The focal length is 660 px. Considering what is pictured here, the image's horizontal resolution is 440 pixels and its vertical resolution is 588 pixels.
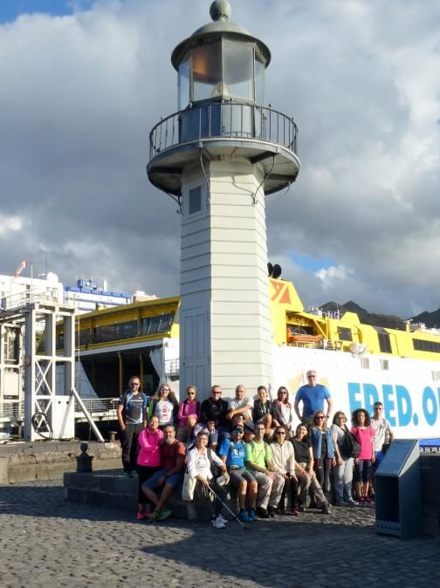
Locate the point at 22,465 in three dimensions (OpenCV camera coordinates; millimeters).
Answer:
(-4780, 4147, 15998)

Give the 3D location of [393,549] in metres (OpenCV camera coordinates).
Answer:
(1.94, 2.86, 7.40)

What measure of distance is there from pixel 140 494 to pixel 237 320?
3851mm

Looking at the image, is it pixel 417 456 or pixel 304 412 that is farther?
pixel 304 412

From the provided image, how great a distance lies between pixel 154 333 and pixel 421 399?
1332cm

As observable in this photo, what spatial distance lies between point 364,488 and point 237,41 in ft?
28.6

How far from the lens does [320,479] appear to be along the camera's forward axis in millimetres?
10508

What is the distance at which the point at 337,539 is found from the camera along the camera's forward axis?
7942mm

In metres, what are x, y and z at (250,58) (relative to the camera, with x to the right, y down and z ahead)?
(0.60, -4.68, 13.12)

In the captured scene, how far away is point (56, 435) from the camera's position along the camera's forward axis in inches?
843

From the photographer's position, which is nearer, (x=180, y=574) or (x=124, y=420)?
(x=180, y=574)

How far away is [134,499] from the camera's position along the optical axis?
1061 cm

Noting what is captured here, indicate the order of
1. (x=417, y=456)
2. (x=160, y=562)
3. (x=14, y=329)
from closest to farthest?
(x=160, y=562) → (x=417, y=456) → (x=14, y=329)

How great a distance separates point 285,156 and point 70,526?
7.87m

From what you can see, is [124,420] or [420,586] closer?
[420,586]

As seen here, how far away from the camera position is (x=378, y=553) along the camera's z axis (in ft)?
23.5

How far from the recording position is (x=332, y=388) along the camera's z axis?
27.2m

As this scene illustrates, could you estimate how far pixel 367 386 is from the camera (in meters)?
29.1

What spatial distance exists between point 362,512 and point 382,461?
5.99ft

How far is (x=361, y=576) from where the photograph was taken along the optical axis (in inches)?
244

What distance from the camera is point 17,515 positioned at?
33.4 ft

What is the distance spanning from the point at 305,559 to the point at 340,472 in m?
4.01

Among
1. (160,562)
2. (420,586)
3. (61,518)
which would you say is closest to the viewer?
(420,586)
